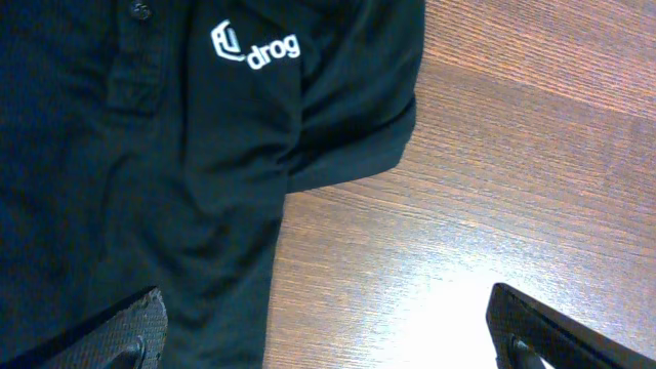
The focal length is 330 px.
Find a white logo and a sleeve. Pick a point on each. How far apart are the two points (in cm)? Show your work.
White logo: at (283, 47), depth ≈ 18.2 cm
Sleeve: at (363, 51), depth ≈ 18.7 cm
Offset in the image plane ≈ 4.4 cm
Depth offset = 18.7 − 18.2 = 0.5 cm
Straight-line distance = √(offset in the image plane² + depth offset²) = √(4.4² + 0.5²) = 4.4 cm
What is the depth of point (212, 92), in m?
0.184
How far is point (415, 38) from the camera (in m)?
0.194
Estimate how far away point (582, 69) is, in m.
0.224
